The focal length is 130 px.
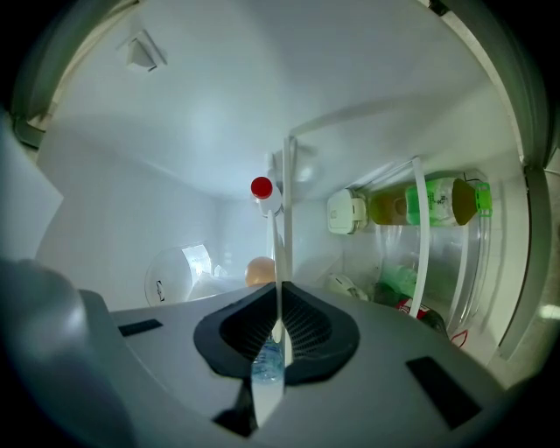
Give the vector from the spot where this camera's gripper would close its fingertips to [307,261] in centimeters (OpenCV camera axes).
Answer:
(9.3, 7.3, 30.1)

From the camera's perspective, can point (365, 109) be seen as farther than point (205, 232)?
No

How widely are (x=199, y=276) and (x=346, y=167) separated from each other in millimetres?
343

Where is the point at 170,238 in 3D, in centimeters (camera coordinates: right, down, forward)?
(-20.1, 3.0, 19.9)

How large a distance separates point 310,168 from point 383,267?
428 millimetres

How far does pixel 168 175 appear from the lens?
186 mm

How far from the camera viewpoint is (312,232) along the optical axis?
41.4 centimetres

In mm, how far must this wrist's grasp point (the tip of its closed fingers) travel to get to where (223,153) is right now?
174

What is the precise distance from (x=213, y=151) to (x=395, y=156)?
0.267m

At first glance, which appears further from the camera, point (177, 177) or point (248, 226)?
point (248, 226)

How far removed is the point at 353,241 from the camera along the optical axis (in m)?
0.407

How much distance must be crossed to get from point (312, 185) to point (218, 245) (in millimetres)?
327

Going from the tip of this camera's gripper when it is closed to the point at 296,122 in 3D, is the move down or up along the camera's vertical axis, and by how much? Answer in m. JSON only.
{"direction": "up", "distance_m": 0.153}

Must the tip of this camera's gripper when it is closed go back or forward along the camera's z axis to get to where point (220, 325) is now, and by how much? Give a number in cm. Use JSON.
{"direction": "back", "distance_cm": 5.5}

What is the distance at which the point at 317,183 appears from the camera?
0.948 feet

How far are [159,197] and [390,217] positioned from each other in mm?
494

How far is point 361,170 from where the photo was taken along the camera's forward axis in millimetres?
212

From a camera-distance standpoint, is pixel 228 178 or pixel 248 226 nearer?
pixel 228 178

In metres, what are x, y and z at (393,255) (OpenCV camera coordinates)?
(0.376, 0.111, 0.356)

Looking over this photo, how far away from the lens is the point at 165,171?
177 mm

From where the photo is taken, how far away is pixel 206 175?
0.226m

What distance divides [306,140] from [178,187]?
0.809 ft

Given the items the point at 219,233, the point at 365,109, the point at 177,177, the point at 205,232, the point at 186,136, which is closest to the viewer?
the point at 365,109

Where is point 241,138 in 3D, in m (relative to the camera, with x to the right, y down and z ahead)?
(-0.045, -0.097, 0.136)

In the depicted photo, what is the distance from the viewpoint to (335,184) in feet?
0.956

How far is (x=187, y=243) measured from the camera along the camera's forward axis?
0.824ft

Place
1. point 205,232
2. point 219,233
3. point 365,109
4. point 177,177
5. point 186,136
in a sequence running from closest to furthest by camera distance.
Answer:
point 365,109
point 186,136
point 177,177
point 205,232
point 219,233
